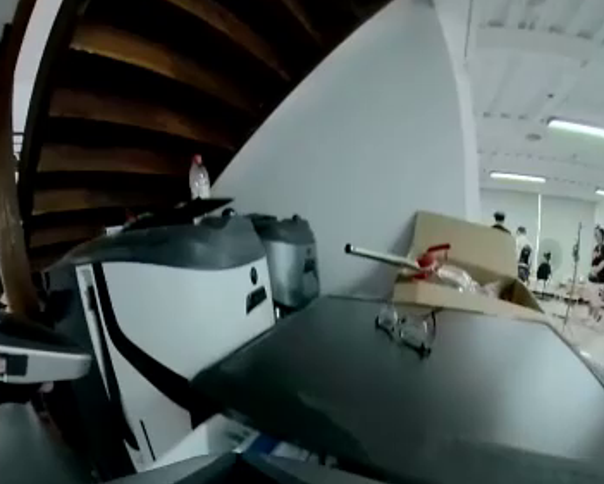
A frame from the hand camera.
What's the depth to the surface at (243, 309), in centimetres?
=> 63.4 cm
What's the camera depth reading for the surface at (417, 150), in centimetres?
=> 153.0 cm
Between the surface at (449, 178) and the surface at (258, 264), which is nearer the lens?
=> the surface at (258, 264)
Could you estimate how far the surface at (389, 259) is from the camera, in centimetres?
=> 100.1 cm
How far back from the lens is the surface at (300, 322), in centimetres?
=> 51.9 cm
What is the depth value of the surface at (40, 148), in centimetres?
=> 76.8 cm
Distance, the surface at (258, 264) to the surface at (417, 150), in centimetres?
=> 125.3 cm
